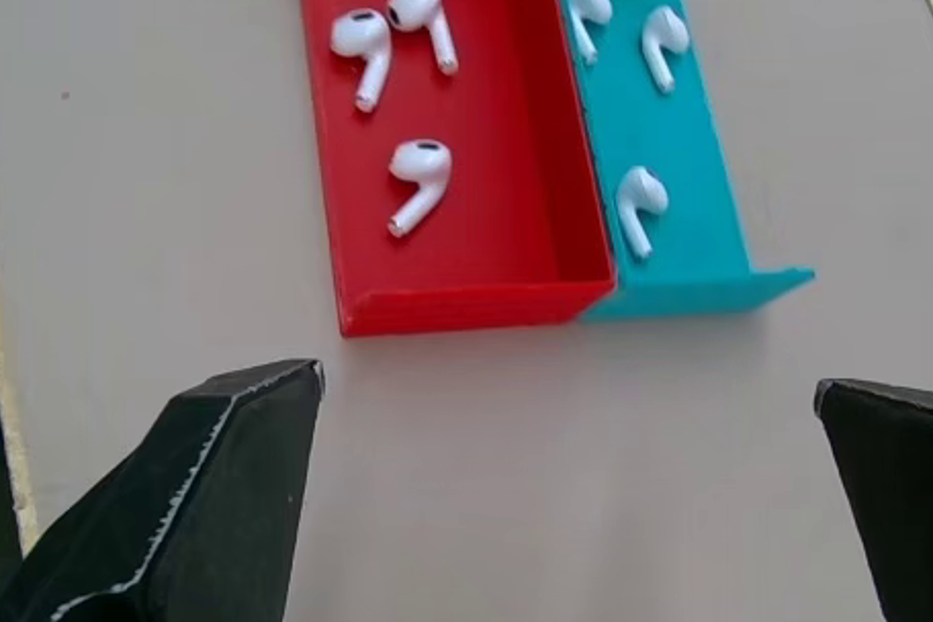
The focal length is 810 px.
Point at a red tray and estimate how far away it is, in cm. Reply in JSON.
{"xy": [512, 252], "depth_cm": 25.9}
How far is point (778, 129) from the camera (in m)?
0.327
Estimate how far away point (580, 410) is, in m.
0.253
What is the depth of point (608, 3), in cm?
29.1
